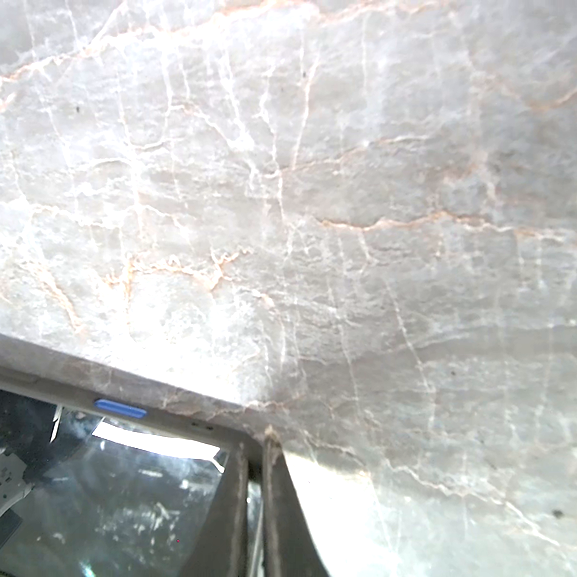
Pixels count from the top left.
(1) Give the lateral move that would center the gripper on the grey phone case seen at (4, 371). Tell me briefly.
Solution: Estimate: 8.9 cm to the left.
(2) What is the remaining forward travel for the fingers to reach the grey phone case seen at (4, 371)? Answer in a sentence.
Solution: That'd be 3.1 cm.
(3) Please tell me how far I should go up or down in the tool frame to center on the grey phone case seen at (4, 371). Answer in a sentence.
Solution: Nudge it 0.5 cm up.
